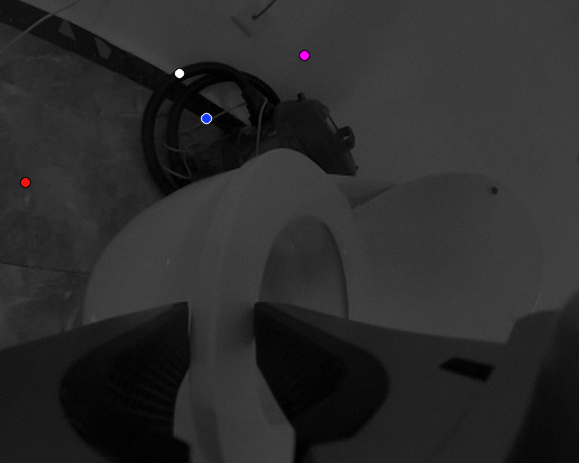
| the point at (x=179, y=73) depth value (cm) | 46.0 |
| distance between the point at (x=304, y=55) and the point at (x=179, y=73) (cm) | 41.0 |
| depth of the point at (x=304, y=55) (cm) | 59.4 |
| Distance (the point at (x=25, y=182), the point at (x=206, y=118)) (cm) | 66.2 |
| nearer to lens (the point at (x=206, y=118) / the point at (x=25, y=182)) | point at (x=25, y=182) |
